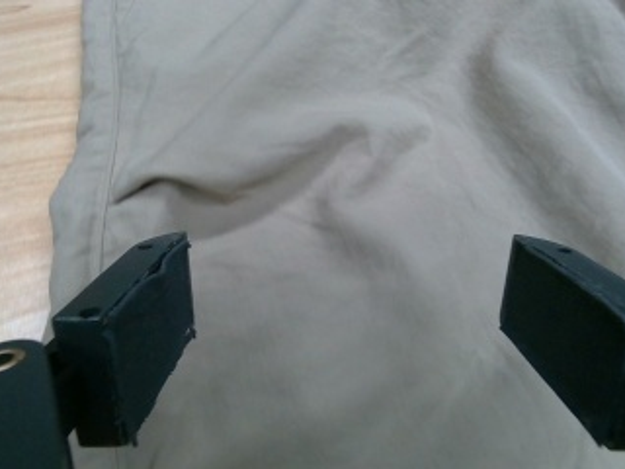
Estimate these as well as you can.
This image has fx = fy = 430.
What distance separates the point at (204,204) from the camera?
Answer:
about 14.6 cm
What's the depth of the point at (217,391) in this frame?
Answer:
about 11.6 cm
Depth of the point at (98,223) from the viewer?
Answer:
about 13.9 cm
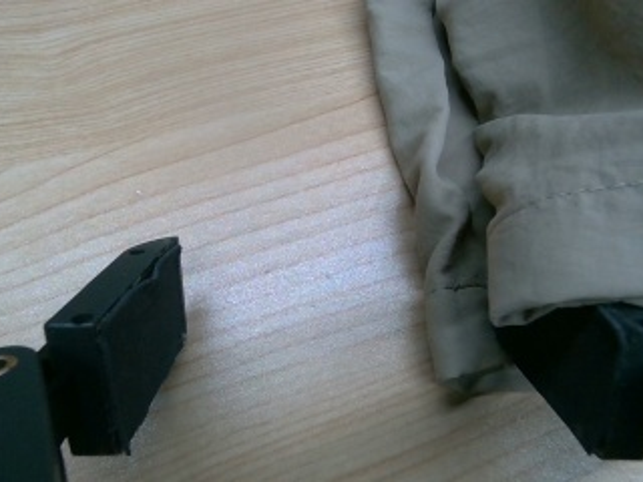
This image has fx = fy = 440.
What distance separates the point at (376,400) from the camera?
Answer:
about 10.1 cm
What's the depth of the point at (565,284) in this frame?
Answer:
about 7.4 cm
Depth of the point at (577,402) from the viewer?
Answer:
about 7.2 cm
